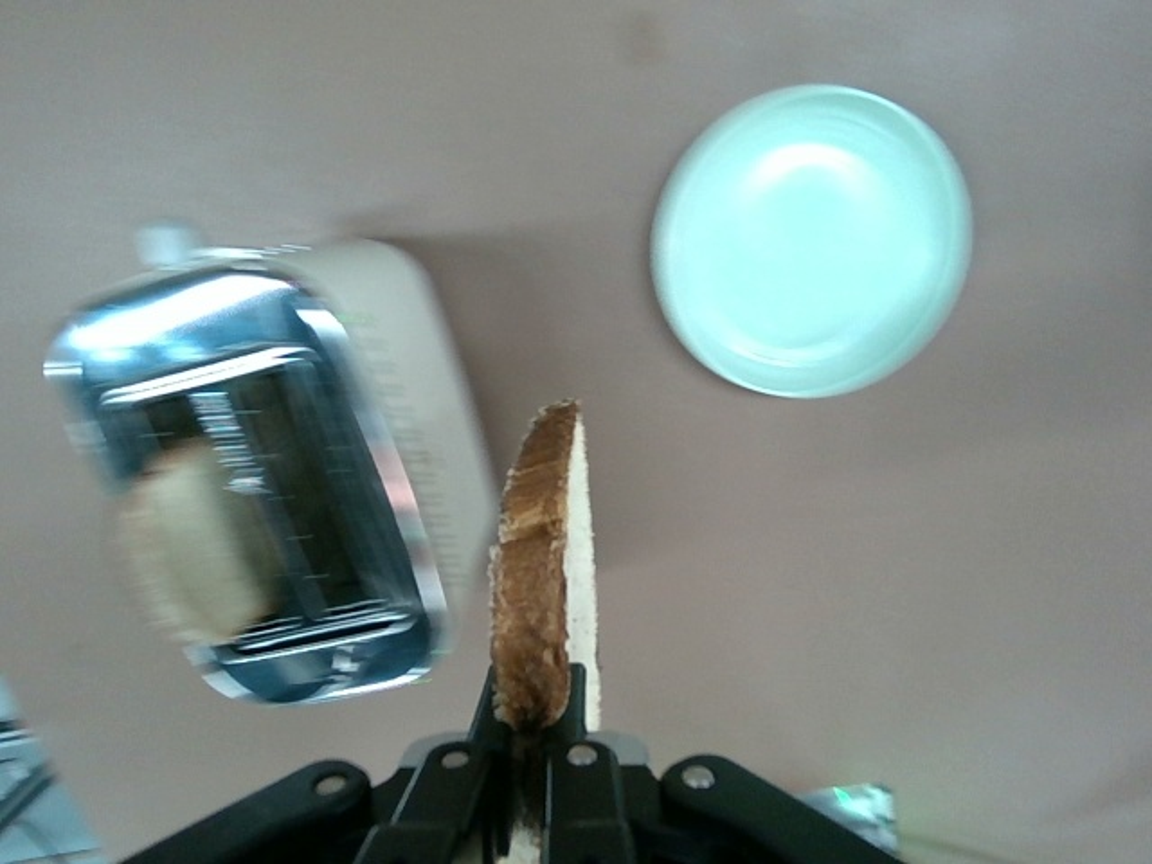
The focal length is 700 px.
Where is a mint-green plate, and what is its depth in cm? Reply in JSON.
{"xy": [814, 225], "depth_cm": 47.0}
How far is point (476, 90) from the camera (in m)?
0.457
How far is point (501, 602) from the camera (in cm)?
13.7
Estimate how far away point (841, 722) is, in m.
0.616
